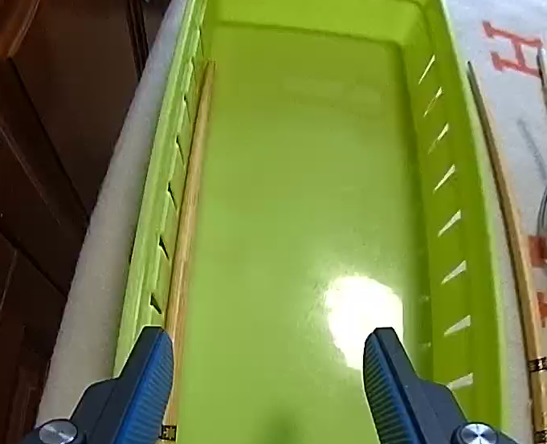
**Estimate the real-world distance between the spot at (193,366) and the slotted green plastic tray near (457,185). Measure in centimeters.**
It comes to 12 centimeters.

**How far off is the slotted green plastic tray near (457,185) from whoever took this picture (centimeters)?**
Roughly 18 centimeters.

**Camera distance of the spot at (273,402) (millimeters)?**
The camera is 170 millimeters from the spot at (273,402).

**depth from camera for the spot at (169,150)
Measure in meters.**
0.17 meters.

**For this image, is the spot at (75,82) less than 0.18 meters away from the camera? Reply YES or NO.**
NO

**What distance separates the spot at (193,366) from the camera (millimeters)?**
It's 173 millimeters away.

